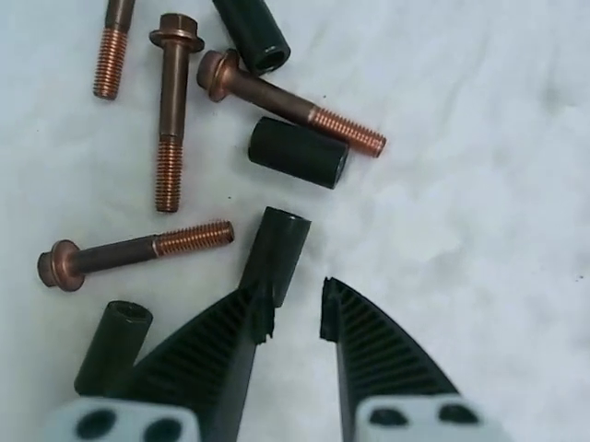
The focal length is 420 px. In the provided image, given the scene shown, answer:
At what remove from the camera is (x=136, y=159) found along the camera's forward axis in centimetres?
17.2

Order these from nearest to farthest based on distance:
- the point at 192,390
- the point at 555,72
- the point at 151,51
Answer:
1. the point at 192,390
2. the point at 555,72
3. the point at 151,51

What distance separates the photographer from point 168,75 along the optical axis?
155mm

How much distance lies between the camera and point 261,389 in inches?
6.26

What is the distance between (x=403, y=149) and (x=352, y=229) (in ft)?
0.112

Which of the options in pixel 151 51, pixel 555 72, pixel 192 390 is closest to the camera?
pixel 192 390

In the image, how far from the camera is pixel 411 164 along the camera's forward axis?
15.0cm

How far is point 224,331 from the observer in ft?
0.326

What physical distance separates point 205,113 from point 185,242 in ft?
0.171

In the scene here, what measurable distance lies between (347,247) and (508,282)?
0.055 metres

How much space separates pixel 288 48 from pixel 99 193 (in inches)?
3.81

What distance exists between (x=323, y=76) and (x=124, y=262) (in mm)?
104

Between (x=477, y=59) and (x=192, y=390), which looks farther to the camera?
(x=477, y=59)

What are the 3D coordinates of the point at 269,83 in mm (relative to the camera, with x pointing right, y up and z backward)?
(-8, 49, -155)

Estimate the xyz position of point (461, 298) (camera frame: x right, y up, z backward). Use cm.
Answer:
(5.9, -2.9, -14.6)

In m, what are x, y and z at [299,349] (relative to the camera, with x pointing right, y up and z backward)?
(0.003, -0.051, -0.156)

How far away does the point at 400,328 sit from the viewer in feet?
0.337

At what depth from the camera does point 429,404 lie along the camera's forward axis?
0.256 feet

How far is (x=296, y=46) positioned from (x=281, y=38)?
11 mm

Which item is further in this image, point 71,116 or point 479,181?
point 71,116

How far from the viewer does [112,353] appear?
0.154m

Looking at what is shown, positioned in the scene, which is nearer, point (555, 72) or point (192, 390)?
point (192, 390)

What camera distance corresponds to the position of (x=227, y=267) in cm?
16.3
